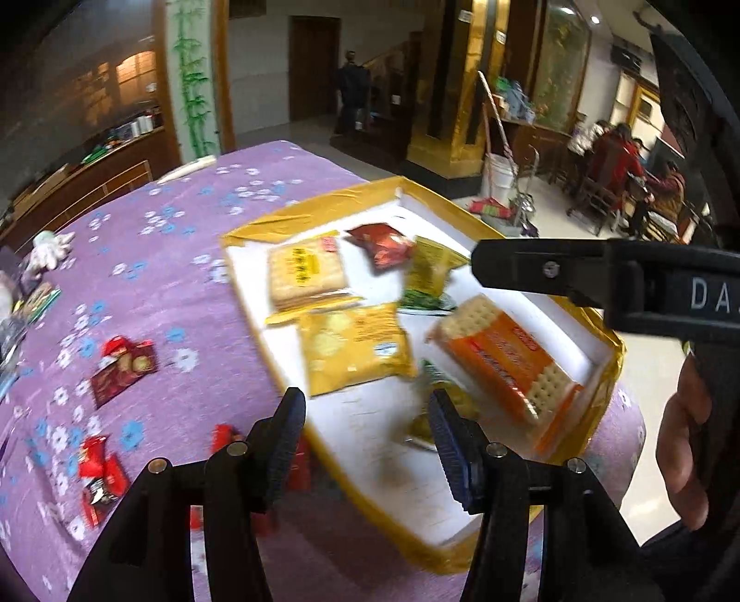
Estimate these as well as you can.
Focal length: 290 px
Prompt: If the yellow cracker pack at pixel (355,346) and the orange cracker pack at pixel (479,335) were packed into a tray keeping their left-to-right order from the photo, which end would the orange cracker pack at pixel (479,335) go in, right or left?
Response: right

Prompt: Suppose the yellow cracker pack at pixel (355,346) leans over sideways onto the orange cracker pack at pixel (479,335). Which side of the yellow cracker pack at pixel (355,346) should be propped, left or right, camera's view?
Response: right

